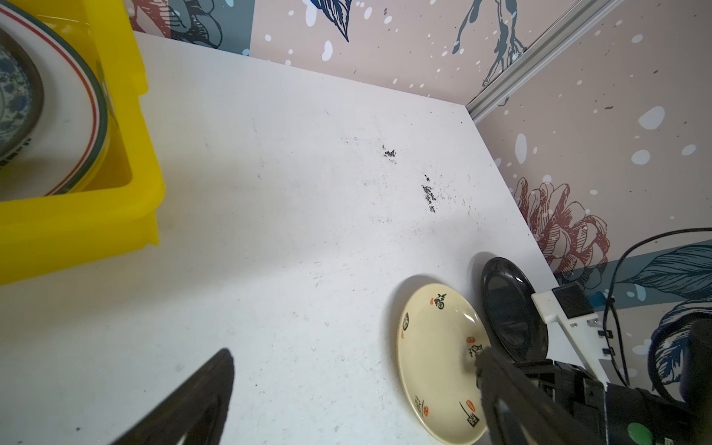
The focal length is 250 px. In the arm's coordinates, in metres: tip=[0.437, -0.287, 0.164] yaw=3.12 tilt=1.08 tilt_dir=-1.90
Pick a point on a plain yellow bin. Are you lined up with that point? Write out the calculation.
Plain yellow bin: at (63, 230)
Where the gripper would land, going straight down: (261, 369)
Offset right in the image ≈ -0.115 m
Offset up in the image ≈ 0.050 m
Image right, in the arm's axes = (cos(yaw), sin(yaw)) = (cos(3.12), sin(3.12)) = (-1.000, 0.022)
Image up, in the arm's axes = (-sin(yaw), cos(yaw)) = (-0.022, -1.000)
Move = offset right · image right + offset up · image up = -0.115 · (-1.000, 0.022) + 0.050 · (-0.022, -1.000) = (0.114, -0.053) m
Target = tip + move = (0.437, -0.287) + (0.114, -0.053) = (0.551, -0.340) m
Length of the move = √(0.114² + (-0.053)²) = 0.126 m
Lined up (within 0.02 m)? 0.126 ≥ 0.02, so no
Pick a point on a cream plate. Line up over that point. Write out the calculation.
Cream plate: at (441, 339)
Where the gripper would land, going straight down: (261, 369)
Offset right in the image ≈ 0.210 m
Offset up in the image ≈ 0.031 m
Image right, in the arm's axes = (cos(yaw), sin(yaw)) = (cos(3.12), sin(3.12)) = (-1.000, 0.022)
Image up, in the arm's axes = (-sin(yaw), cos(yaw)) = (-0.022, -1.000)
Move = offset right · image right + offset up · image up = 0.210 · (-1.000, 0.022) + 0.031 · (-0.022, -1.000) = (-0.211, -0.026) m
Target = tip + move = (0.437, -0.287) + (-0.211, -0.026) = (0.226, -0.313) m
Length of the move = √((-0.211)² + (-0.026)²) = 0.213 m
Lined up already (within 0.02 m)? 0.213 ≥ 0.02, so no
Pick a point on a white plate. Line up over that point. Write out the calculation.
White plate: at (70, 107)
Where the gripper would land, going straight down: (261, 369)
Offset right in the image ≈ -0.168 m
Offset up in the image ≈ 0.151 m
Image right, in the arm's axes = (cos(yaw), sin(yaw)) = (cos(3.12), sin(3.12)) = (-1.000, 0.022)
Image up, in the arm's axes = (-sin(yaw), cos(yaw)) = (-0.022, -1.000)
Move = offset right · image right + offset up · image up = -0.168 · (-1.000, 0.022) + 0.151 · (-0.022, -1.000) = (0.165, -0.155) m
Target = tip + move = (0.437, -0.287) + (0.165, -0.155) = (0.602, -0.442) m
Length of the move = √(0.165² + (-0.155)²) = 0.226 m
Lined up already (within 0.02 m)? 0.226 ≥ 0.02, so no
